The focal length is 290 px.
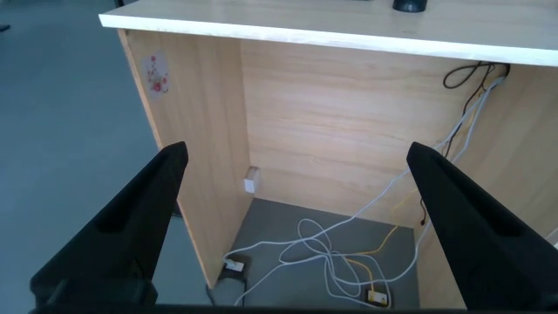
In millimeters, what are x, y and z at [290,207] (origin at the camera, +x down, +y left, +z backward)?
(208, -56, -1323)

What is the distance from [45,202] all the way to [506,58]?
163.6cm

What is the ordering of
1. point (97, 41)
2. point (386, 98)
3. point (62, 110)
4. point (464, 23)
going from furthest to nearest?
1. point (97, 41)
2. point (62, 110)
3. point (386, 98)
4. point (464, 23)

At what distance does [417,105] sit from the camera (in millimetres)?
903

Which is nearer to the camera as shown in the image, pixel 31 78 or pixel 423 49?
pixel 423 49

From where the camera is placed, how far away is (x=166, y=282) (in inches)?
42.39

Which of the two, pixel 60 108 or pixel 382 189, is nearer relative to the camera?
pixel 382 189

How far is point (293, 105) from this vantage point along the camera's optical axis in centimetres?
100.3

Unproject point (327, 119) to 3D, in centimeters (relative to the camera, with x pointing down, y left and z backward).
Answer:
(-14.7, -17.0, -100.7)

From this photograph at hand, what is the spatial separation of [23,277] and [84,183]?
445mm

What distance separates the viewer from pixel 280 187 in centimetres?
128.7

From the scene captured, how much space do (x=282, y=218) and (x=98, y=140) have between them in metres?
1.091

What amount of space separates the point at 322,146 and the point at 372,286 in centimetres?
55.8

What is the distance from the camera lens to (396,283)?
1.082 metres

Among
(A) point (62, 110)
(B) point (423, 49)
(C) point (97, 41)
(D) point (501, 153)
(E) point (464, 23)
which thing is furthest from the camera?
(C) point (97, 41)

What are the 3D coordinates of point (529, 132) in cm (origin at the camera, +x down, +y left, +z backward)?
(-6.4, -54.5, -62.5)

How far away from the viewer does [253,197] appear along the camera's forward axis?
1357mm

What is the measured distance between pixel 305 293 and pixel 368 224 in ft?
1.312

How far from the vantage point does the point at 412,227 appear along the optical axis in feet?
4.056

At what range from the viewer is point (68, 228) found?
119.6 centimetres

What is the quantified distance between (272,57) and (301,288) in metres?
0.832

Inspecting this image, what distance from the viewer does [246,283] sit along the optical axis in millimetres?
1105

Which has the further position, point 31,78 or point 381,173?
point 31,78
